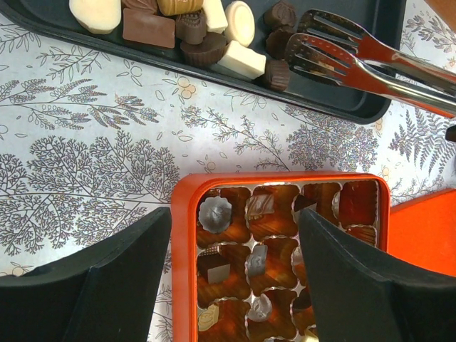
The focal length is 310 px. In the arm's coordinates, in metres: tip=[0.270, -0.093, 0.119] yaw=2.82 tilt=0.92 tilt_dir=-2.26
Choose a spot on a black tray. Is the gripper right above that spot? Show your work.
Black tray: at (43, 16)
Going straight down, the gripper lands at: (199, 199)
Gap right in the image ≈ -0.092 m
Gap up in the image ≈ 0.122 m
Image right, in the arm's axes = (cos(yaw), sin(yaw)) = (cos(2.82), sin(2.82)) = (-0.949, 0.316)
Image up, in the arm's axes = (-sin(yaw), cos(yaw)) = (-0.316, -0.949)
Move = gap right × image right + gap up × image up = -0.092 × (-0.949, 0.316) + 0.122 × (-0.316, -0.949) = (0.049, -0.145) m
Goal = tip + move = (0.270, -0.093) + (0.049, -0.145) = (0.319, -0.238) m
Distance to move = √(0.049² + (-0.145)²) = 0.153 m
Lined up (within 0.02 m)? 0.153 ≥ 0.02, so no
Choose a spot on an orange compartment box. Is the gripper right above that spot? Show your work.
Orange compartment box: at (261, 227)
Going straight down, the gripper lands at: (199, 199)
Gap right in the image ≈ 0.069 m
Gap up in the image ≈ -0.032 m
Image right, in the arm's axes = (cos(yaw), sin(yaw)) = (cos(2.82), sin(2.82)) = (-0.949, 0.316)
Image up, in the arm's axes = (-sin(yaw), cos(yaw)) = (-0.316, -0.949)
Move = gap right × image right + gap up × image up = 0.069 × (-0.949, 0.316) + (-0.032) × (-0.316, -0.949) = (-0.055, 0.052) m
Goal = tip + move = (0.270, -0.093) + (-0.055, 0.052) = (0.215, -0.041) m
Distance to move = √((-0.055)² + 0.052²) = 0.076 m
Lined up (within 0.02 m)? 0.076 ≥ 0.02, so no
